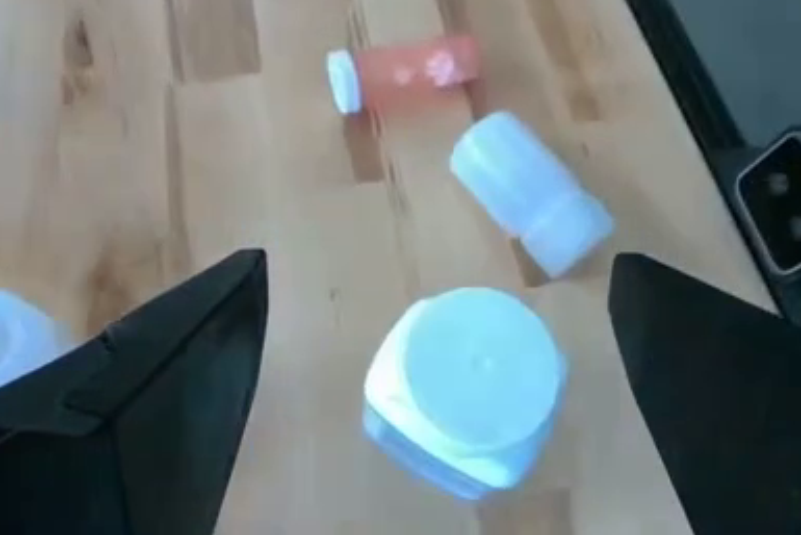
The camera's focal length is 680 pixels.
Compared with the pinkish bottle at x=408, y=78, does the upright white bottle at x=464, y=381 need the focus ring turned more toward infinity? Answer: no
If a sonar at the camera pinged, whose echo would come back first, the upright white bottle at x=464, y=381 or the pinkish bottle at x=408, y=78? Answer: the upright white bottle
